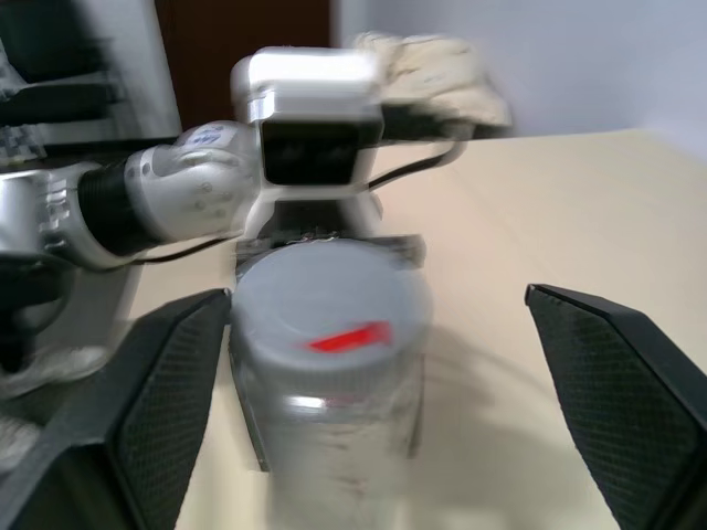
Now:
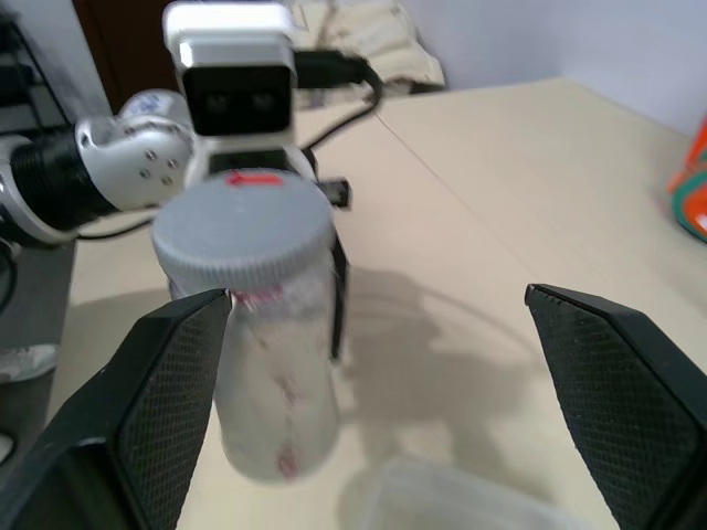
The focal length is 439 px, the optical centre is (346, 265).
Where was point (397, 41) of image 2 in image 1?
[465, 81]
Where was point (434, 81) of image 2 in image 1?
[501, 123]
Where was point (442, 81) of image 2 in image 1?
[509, 123]
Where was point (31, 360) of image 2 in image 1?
[83, 359]
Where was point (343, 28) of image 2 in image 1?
[411, 64]
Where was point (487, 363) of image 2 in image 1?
[547, 446]
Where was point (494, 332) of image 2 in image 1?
[556, 411]
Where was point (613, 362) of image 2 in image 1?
on the gripper
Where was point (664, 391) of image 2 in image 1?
on the gripper
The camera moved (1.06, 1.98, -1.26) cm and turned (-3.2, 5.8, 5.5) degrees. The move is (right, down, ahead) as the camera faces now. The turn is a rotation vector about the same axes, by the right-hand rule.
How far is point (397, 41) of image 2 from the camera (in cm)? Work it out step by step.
Match in image 1: (465, 81)
Lens distortion: small
Without the rotation = (465, 81) rotated by (3.2, -5.8, -5.5) degrees = (402, 47)
Parallax in y = 47 - 41 = 6 px, too small to triangulate
Estimated depth ~ 108.9 cm
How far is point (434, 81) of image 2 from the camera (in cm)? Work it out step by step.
Match in image 1: (501, 123)
Lens distortion: small
Without the rotation = (501, 123) rotated by (3.2, -5.8, -5.5) degrees = (440, 88)
Parallax in y = 88 - 81 = 7 px, too small to triangulate
Estimated depth ~ 107.4 cm
